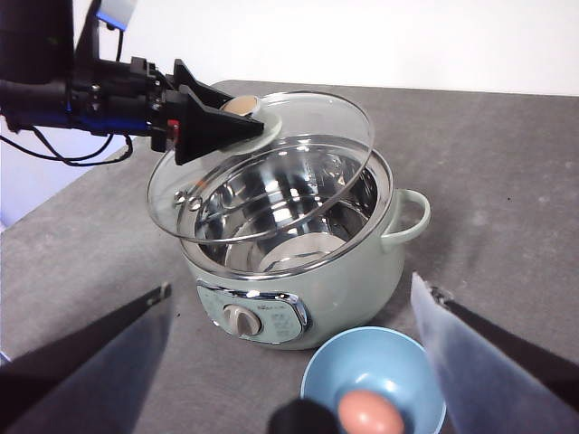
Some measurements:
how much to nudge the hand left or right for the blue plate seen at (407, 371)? right 10.3 cm
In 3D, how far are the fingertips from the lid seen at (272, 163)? approximately 38.9 cm
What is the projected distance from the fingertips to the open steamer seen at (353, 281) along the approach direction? approximately 21.4 cm
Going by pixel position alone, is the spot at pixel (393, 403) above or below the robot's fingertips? below
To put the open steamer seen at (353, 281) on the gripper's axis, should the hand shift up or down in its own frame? down
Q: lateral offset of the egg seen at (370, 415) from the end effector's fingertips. right 6.2 cm
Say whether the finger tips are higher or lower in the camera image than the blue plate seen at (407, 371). higher
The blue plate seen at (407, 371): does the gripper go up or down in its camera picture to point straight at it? down
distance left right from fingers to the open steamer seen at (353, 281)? right 5.3 cm
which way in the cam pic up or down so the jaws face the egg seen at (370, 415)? down
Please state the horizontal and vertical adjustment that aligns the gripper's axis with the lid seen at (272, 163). left 2.9 cm / down 5.1 cm
